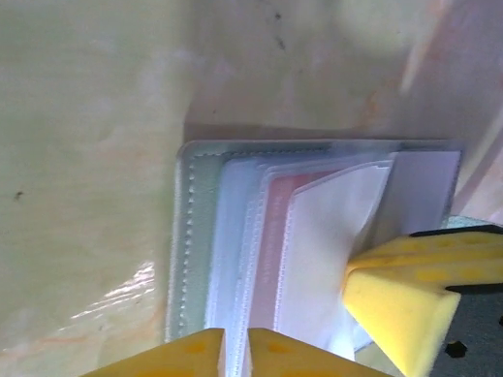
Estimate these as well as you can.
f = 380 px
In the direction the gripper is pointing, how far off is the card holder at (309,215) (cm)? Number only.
3.8
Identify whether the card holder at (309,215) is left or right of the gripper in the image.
right
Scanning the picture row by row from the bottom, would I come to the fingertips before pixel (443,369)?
no
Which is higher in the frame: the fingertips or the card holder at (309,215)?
the card holder at (309,215)
